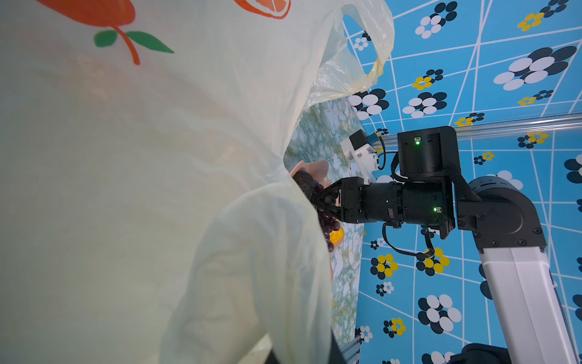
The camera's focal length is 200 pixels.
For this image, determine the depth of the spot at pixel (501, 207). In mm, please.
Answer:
approximately 225mm
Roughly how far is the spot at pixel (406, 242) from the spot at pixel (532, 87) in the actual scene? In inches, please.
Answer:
approximately 22.1in
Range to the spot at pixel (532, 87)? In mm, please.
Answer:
approximately 559mm
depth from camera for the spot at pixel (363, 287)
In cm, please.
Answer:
approximately 77.5cm
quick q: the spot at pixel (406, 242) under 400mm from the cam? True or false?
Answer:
false
